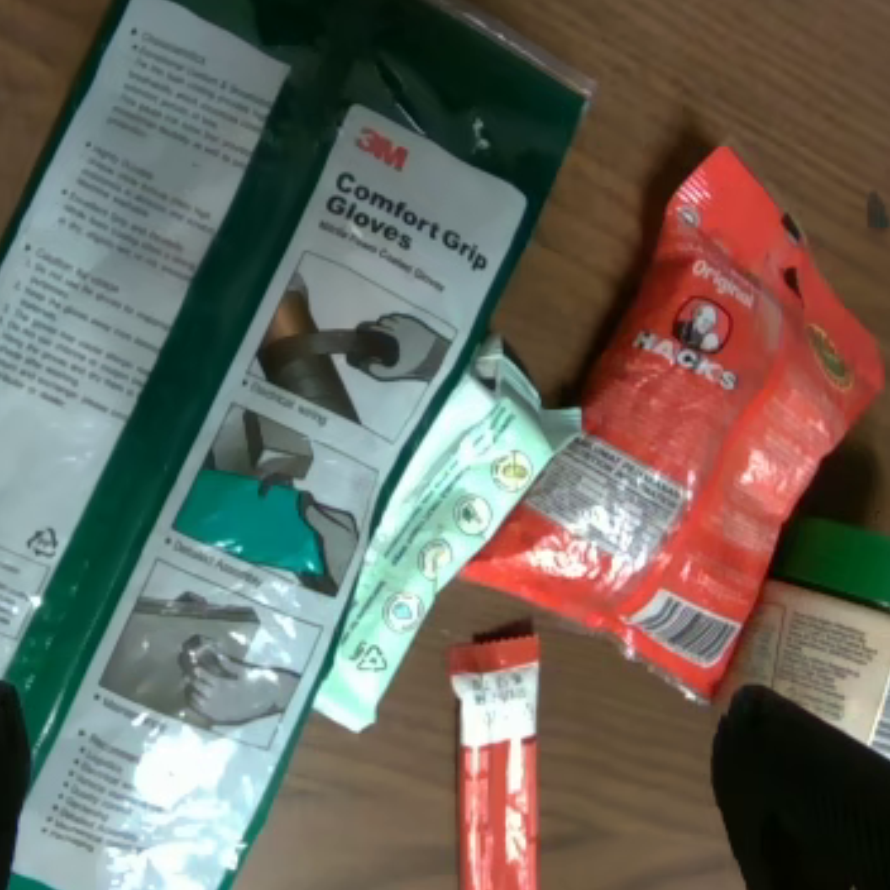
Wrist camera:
the red packet near (491,666) left/right of gripper: Right.
the green-and-white packet near (491,441) left/right of gripper: Right.
distance from camera to the red packet near (491,666): 284 millimeters.
the green-and-white packet near (491,441) observed depth: 255 millimeters.
